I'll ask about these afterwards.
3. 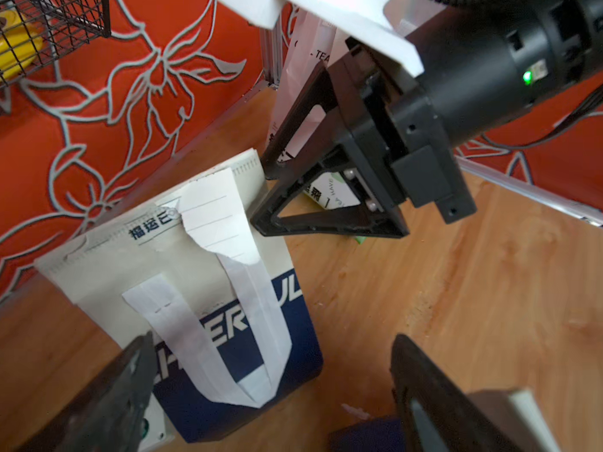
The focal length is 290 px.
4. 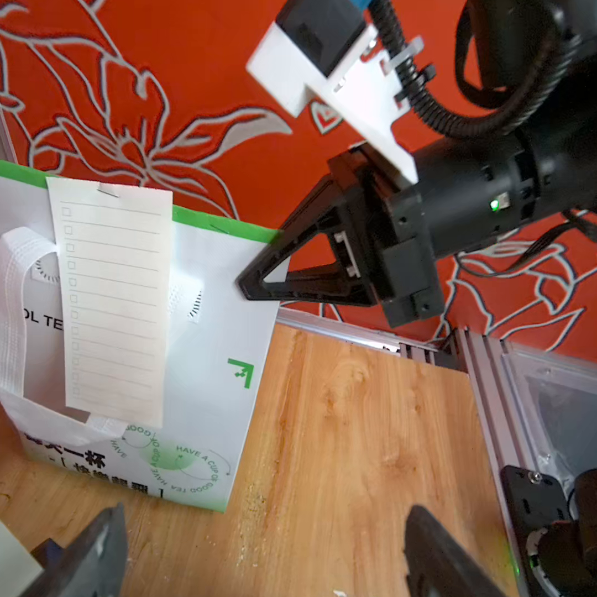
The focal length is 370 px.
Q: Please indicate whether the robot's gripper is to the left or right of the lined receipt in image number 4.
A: right
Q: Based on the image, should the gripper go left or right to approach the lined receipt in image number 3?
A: left
